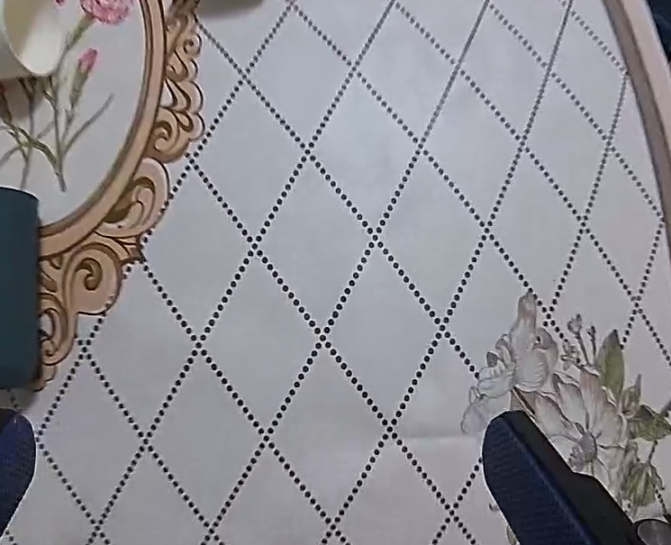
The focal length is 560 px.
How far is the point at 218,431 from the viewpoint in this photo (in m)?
0.287

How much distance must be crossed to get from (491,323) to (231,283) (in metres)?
0.148

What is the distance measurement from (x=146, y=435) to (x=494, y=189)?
0.799ft

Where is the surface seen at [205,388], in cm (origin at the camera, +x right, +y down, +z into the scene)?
(-6.9, 6.3, 29.0)

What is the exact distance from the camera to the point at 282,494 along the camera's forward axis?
0.284m

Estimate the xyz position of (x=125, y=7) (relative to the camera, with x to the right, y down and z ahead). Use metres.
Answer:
(-0.135, -0.178, 0.321)

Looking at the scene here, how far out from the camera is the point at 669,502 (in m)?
0.300

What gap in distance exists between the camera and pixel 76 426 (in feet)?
0.920

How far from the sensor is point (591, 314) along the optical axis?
1.026 ft

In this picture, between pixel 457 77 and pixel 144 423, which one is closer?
pixel 144 423

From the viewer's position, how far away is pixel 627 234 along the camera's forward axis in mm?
323

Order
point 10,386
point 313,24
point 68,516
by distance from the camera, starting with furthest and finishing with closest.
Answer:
point 313,24
point 68,516
point 10,386

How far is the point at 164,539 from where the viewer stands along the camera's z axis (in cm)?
27.5

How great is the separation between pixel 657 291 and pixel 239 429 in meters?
0.274

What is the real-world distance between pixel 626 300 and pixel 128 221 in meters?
0.306

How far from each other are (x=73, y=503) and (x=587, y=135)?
38.8 cm

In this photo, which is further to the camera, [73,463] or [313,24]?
[313,24]

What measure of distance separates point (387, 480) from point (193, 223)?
0.588ft

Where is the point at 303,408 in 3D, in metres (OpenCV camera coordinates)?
(-0.016, 0.073, 0.292)

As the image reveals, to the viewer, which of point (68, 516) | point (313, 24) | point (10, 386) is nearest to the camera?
point (10, 386)

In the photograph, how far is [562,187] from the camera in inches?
12.73

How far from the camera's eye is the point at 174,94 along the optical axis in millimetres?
314
